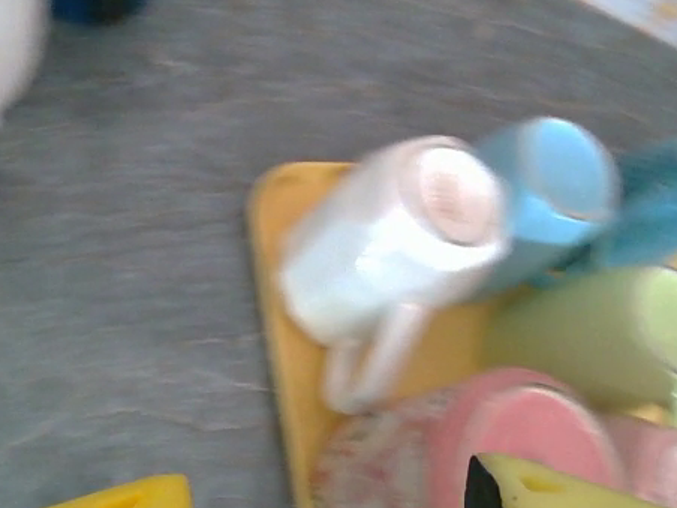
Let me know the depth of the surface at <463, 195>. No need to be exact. ~25 cm
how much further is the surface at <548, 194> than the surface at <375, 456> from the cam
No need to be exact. ~4 cm
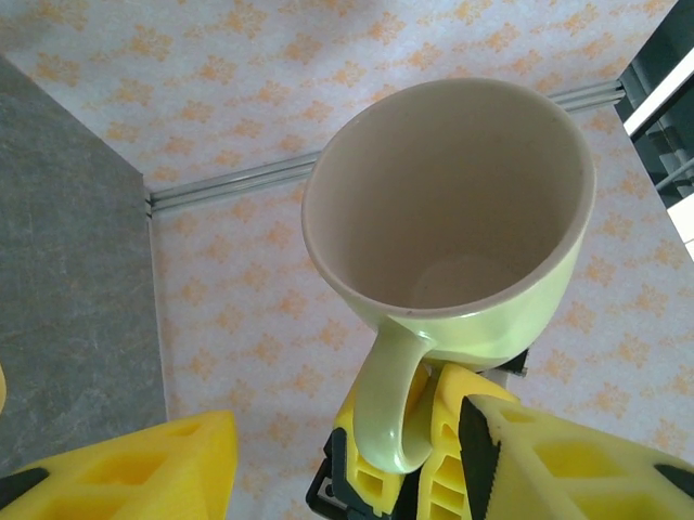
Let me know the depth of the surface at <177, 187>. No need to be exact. ~86 cm
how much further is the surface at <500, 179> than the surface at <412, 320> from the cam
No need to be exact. ~4 cm
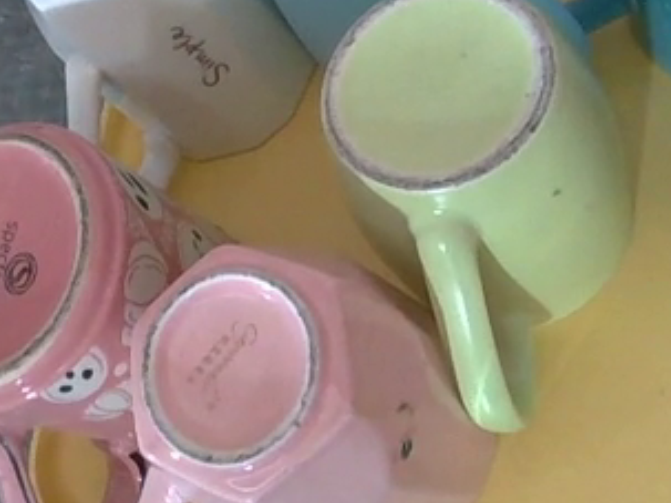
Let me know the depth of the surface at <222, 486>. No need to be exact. ~20 cm
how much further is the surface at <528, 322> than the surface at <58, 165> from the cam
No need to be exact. ~5 cm
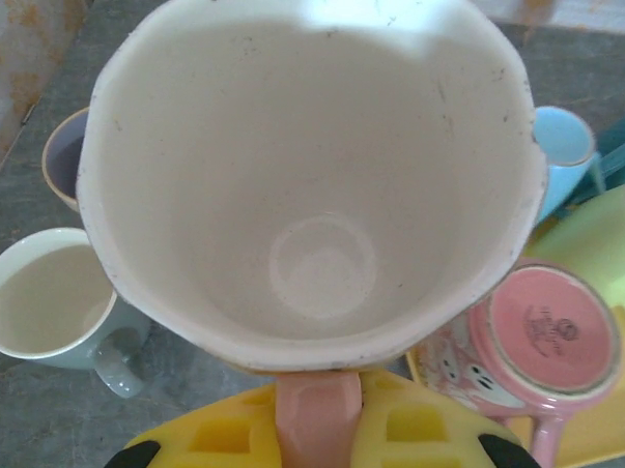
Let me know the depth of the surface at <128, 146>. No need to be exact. ~8 cm
